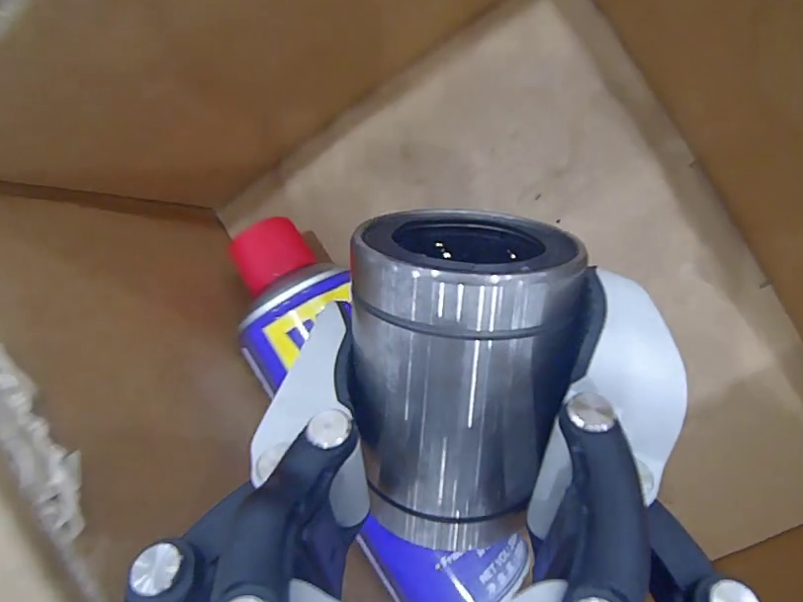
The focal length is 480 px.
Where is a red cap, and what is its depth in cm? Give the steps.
Pixel: (272, 248)
Edges: (238, 268), (301, 234)
Size in the image = sqrt((301 - 238)^2 + (268 - 234)^2) = 72 px
True size ≈ 3.1 cm
Depth = focal length * true size / size in the image = 480 * 3.1 / 72 = 20.7 cm
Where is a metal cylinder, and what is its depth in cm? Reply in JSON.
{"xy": [465, 302], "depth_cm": 8.1}
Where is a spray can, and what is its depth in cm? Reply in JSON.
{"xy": [289, 284], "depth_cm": 19.4}
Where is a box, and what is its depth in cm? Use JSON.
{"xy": [680, 38], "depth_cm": 16.2}
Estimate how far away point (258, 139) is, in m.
0.215
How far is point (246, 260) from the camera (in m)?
0.209
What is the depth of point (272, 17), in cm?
15.1
